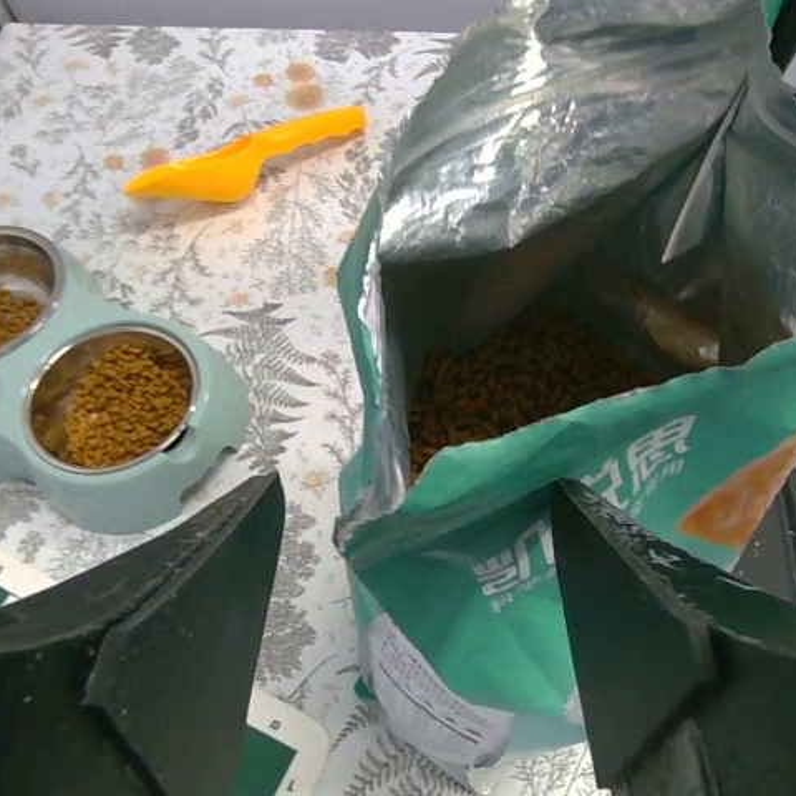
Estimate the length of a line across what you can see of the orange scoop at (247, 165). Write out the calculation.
Physical size ≈ 20.7 cm
Edges: (157, 197), (366, 124)
Size in pixels = √((366 - 157)² + (197 - 124)²) = 221 px
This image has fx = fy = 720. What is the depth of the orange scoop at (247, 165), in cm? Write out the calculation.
Depth = focal length × physical size / size in pixels = 720 × 20.7 / 221 = 67.4 cm
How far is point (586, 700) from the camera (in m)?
0.123
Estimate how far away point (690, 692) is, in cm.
7.4
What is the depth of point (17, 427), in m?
0.477
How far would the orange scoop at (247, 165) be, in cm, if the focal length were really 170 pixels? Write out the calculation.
Depth = focal length × physical size / size in pixels = 170 × 20.7 / 221 = 15.9 cm
